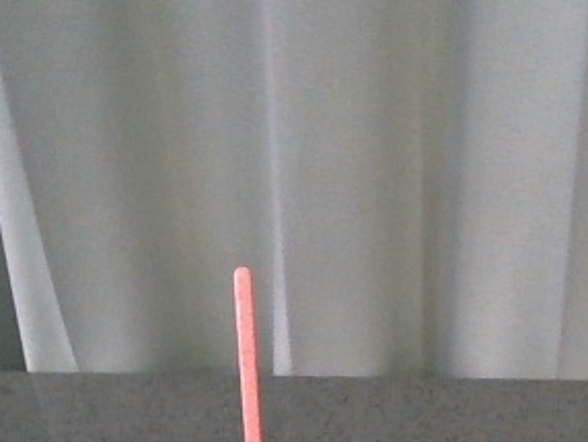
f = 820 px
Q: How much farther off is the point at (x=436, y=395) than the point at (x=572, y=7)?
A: 10.7 cm
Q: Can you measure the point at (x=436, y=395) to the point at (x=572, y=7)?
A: 28.9 cm
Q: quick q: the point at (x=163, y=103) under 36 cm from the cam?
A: Nope
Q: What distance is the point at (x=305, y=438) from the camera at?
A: 56.8 cm
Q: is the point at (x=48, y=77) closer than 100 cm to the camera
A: Yep
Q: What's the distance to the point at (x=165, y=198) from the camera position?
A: 62.4 cm
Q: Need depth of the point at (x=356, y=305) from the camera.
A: 61.7 cm
